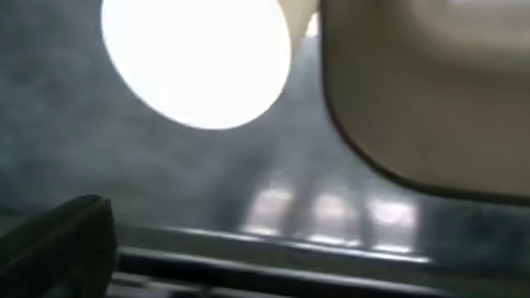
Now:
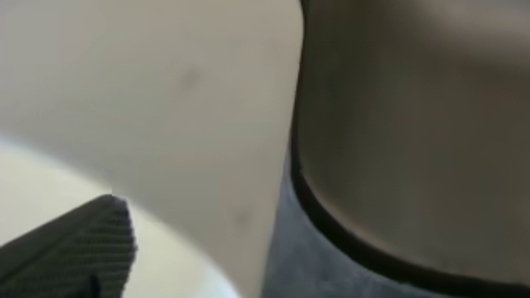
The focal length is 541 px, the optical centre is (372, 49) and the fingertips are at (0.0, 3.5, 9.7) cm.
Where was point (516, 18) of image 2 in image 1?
[503, 36]
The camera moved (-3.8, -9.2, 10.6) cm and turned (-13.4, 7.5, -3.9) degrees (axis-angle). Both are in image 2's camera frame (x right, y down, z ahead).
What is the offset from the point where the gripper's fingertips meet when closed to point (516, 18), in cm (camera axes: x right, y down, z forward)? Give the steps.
In image 1: (503, 36)
Lens distortion: small
With the camera's turn undone = (503, 36) rotated by (13.4, -7.5, 3.9) degrees = (438, -85)
Disparity in y = -85 - 18 = -103 px
Pixels from centre = -85 - 49 = -134 px
Depth = (focal length * move down - pixels from centre * move ahead) / disparity = (541 * (-9.2) - (-134) * 10.6) / (-103) = (-4977.2 - (-1420.4)) / (-103) = -3556.8 / (-103) = 34.5 cm
Right of the camera = (x - centre x) * depth / focal length = (516 - 372) * 34.5 / 541 = 9.2 cm
Down from the camera = (y - centre y) * depth / focal length = (18 - 49) * 34.5 / 541 = -2.0 cm
From the fingertips = (right, down, depth) - fingertips = (9.2, -2.0, 34.5) - (0.0, 3.5, 9.7) = (9.2, -5.5, 24.8) cm
Between the fingers? no
